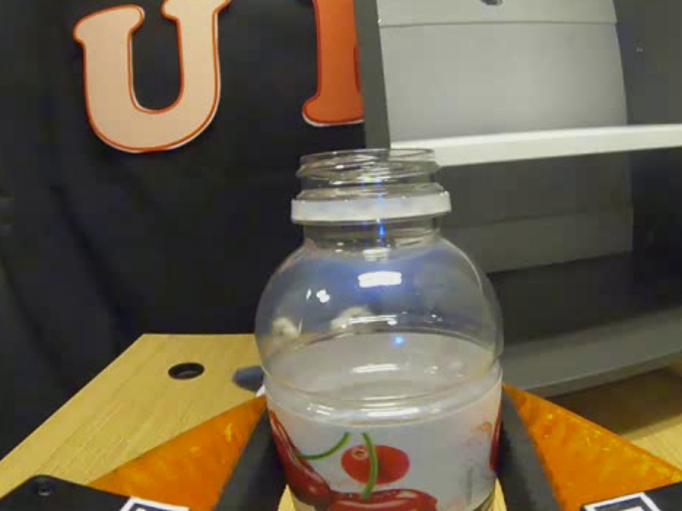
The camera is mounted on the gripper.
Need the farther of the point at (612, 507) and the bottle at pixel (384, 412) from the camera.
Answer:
The bottle at pixel (384, 412).
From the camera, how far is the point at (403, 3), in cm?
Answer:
54cm.
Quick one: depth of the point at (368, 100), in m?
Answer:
0.32m.
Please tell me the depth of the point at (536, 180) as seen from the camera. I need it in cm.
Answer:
57cm.
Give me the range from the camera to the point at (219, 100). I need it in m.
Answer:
0.76m.
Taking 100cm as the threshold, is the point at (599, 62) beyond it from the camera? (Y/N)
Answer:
N.
